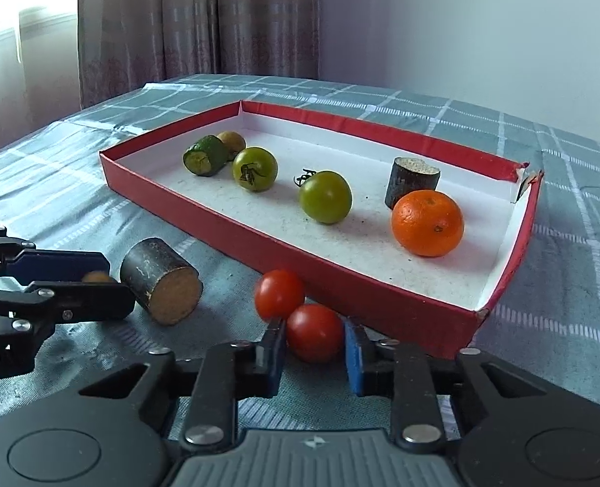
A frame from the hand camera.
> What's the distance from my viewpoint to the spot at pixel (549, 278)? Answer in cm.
~19.8 cm
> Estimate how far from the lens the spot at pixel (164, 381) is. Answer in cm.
~7.8 cm
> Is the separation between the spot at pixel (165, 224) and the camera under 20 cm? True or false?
false
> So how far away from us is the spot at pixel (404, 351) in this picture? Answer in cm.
~9.1 cm
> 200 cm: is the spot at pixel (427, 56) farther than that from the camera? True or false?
false
